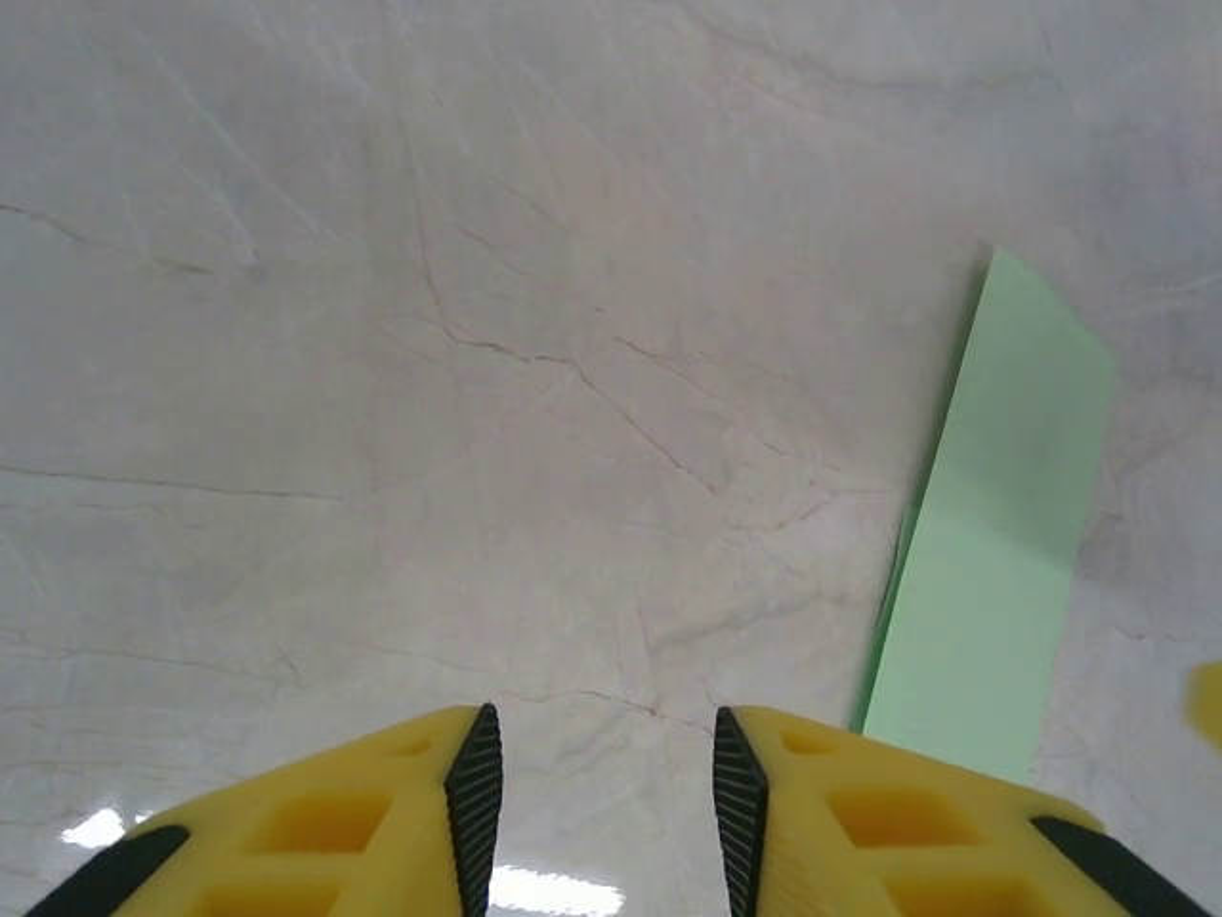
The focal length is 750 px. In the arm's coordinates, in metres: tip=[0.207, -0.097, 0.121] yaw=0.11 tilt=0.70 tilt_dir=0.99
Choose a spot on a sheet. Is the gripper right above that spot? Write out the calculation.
Sheet: pixel (993, 554)
Going straight down, the gripper lands at: (400, 629)
Gap right in the picture ≈ 0.221 m
Gap up in the picture ≈ 0.010 m
Picture right, in the arm's axes = (cos(yaw), sin(yaw)) = (cos(0.11), sin(0.11)) = (0.994, 0.110)
Picture up, in the arm's axes = (-sin(yaw), cos(yaw)) = (-0.110, 0.994)
Move = gap right * picture right + gap up * picture up = 0.221 * (0.994, 0.110) + 0.010 * (-0.110, 0.994) = (0.219, 0.034) m
New position = tip + move = (0.207, -0.097) + (0.219, 0.034) = (0.426, -0.063) m
Distance to move = sqrt(0.219^2 + 0.034^2) = 0.222 m
Lined up (within 0.02 m)? 0.222 >= 0.02, so no
